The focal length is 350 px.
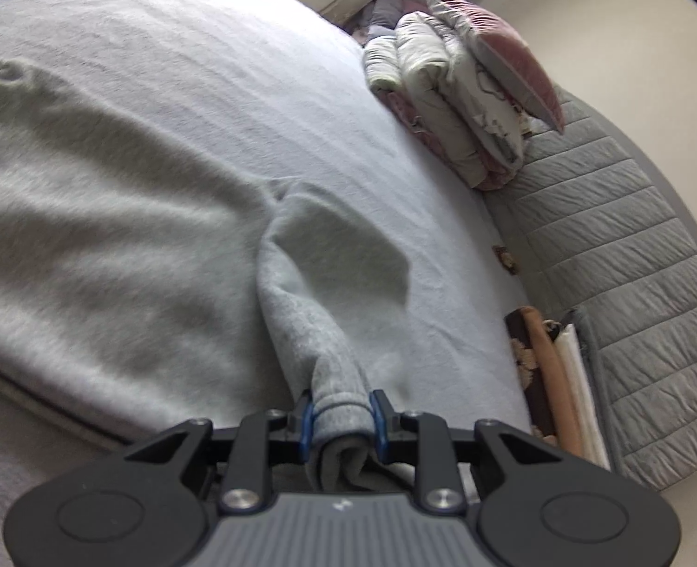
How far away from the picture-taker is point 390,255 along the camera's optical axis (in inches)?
12.16

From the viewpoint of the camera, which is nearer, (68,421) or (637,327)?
(68,421)

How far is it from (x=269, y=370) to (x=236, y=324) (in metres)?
0.034

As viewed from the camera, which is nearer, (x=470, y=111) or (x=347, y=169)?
(x=347, y=169)

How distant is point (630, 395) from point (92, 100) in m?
1.026

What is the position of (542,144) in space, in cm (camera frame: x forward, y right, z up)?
(107.6, 71.7, 53.3)

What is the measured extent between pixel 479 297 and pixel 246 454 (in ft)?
1.867

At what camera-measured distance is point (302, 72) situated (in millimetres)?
554

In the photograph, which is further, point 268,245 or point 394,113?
point 394,113

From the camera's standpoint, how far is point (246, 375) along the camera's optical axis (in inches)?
7.44

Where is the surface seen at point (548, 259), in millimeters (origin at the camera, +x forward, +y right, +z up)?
(893, 581, 81)

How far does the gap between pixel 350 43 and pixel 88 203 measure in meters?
1.337

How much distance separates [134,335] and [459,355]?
0.373m

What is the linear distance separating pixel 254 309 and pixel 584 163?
1.214 meters

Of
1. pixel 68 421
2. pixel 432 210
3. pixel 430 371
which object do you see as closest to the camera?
pixel 68 421

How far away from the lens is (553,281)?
85.8 centimetres

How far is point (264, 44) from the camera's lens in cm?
50.9

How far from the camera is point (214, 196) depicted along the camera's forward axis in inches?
9.13

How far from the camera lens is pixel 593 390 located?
49.8cm

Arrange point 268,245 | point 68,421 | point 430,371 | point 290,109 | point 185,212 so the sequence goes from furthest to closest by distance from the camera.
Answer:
1. point 290,109
2. point 430,371
3. point 268,245
4. point 185,212
5. point 68,421

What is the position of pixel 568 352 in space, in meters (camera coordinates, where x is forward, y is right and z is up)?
(0.538, 0.406, -0.118)

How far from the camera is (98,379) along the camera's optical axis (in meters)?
0.120

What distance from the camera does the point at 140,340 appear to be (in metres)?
0.147
